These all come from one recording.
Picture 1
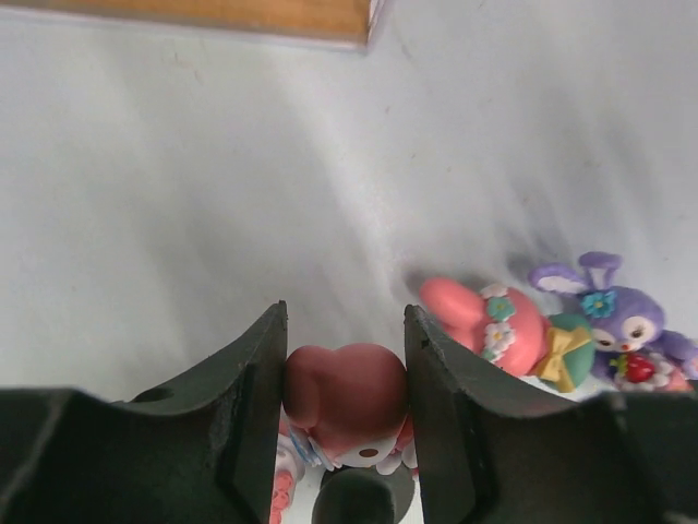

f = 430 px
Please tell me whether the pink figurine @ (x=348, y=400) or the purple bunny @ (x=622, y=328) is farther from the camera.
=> I think the purple bunny.
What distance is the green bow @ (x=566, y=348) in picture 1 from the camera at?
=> Its depth is about 18.2 cm.
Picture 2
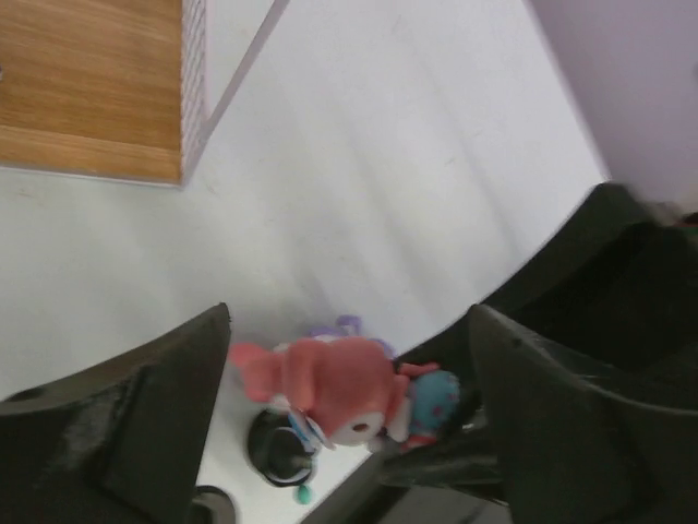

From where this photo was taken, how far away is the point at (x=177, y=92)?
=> 27.4 cm or so.
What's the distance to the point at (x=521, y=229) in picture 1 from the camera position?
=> The camera is 21.3 cm from the point at (x=521, y=229) in picture 1.
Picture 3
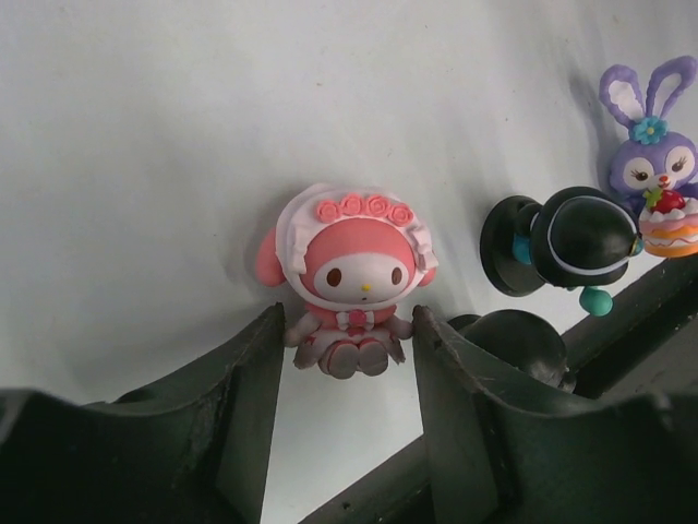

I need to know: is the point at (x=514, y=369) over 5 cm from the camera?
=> yes
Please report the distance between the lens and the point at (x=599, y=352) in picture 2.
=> Roughly 15.4 cm.
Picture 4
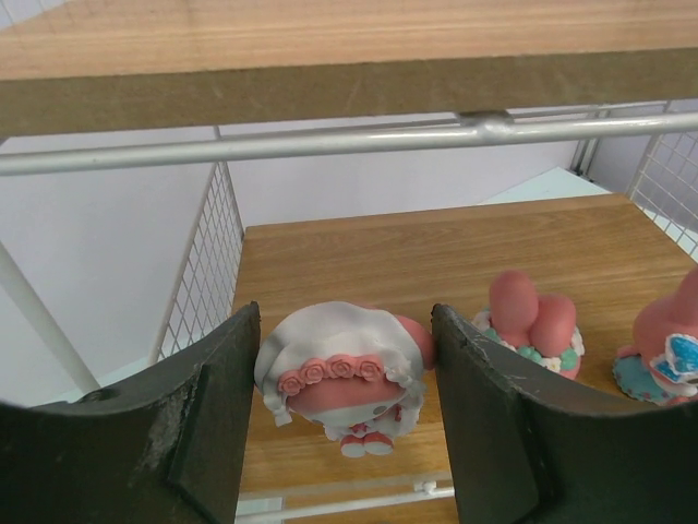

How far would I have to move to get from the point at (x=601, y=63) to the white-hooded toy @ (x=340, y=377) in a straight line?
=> The distance is about 9.1 cm.
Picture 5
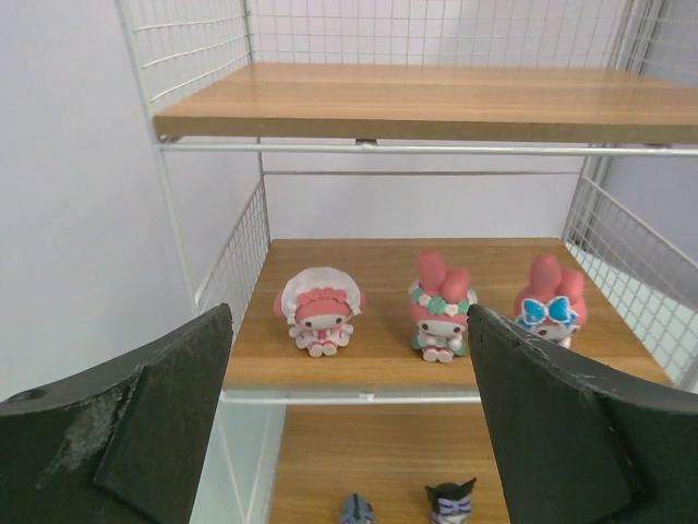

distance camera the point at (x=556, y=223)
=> 92.4 cm, roughly.
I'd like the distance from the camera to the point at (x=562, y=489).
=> About 8.2 cm.
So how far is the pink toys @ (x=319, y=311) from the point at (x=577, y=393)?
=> My estimate is 20.2 cm.
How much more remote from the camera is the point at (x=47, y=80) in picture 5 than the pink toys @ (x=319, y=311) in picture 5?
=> 14.6 cm more distance.
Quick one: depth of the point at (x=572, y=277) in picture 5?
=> That's 25.7 cm.
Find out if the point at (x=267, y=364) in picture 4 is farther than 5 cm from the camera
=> yes
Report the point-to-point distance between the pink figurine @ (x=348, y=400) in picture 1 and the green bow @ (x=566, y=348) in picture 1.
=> It comes to 11.3 cm.
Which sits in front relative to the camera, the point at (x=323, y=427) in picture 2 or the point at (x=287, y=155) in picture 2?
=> The closer one is the point at (x=323, y=427) in picture 2.
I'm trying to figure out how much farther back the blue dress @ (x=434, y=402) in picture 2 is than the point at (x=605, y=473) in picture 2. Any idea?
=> That's about 8.4 cm.
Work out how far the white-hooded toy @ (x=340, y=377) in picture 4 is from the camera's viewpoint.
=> Approximately 11.7 cm.
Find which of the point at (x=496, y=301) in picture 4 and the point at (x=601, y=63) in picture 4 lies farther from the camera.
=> The point at (x=496, y=301) in picture 4 is more distant.
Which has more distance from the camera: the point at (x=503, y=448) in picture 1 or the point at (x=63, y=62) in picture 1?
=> The point at (x=63, y=62) in picture 1 sits farther back.
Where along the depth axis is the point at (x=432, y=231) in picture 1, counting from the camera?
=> Looks like 20.4 cm.
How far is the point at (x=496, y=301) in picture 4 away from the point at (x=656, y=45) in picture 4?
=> 10.5 cm
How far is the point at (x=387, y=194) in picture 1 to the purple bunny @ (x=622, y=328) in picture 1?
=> Roughly 12.3 cm in a straight line.
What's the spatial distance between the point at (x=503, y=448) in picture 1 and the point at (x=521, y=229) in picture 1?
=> Roughly 17.6 cm in a straight line.
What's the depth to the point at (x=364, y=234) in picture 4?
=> 30.4 cm from the camera.
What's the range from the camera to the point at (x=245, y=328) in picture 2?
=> Maybe 28.2 cm.
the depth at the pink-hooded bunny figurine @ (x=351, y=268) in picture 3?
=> Approximately 12.5 cm.
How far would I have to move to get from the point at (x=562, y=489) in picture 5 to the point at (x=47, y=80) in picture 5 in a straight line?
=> It comes to 52.6 cm.
